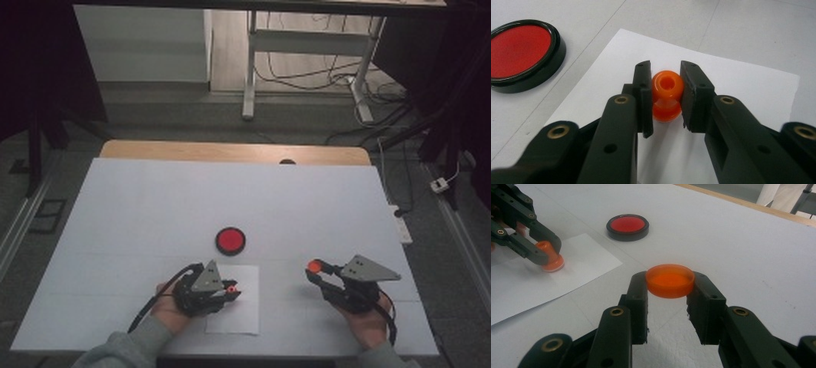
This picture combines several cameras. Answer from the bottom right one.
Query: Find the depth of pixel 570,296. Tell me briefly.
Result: Pixel 570,296 lies at roughly 7.0 inches from the camera.
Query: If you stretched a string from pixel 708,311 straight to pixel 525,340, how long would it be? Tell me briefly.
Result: The estimated distance from pixel 525,340 to pixel 708,311 is 6.2 inches.
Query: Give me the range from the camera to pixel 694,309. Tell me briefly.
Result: In camera coordinates, pixel 694,309 has a depth of 3.5 inches.
